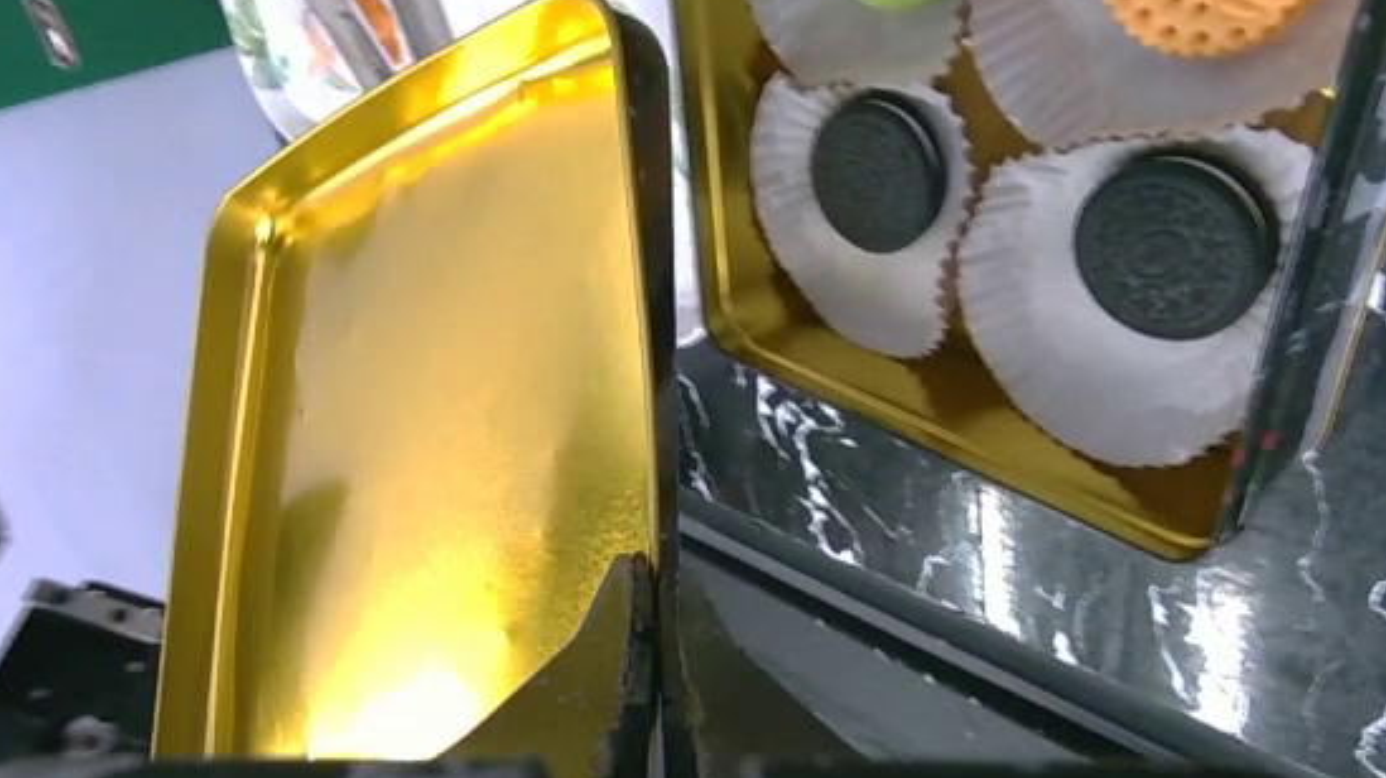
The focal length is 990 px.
the black cookie located at [1172, 233] est. width: 44 mm
the black cookie located at [1172, 233] camera range: 228 mm
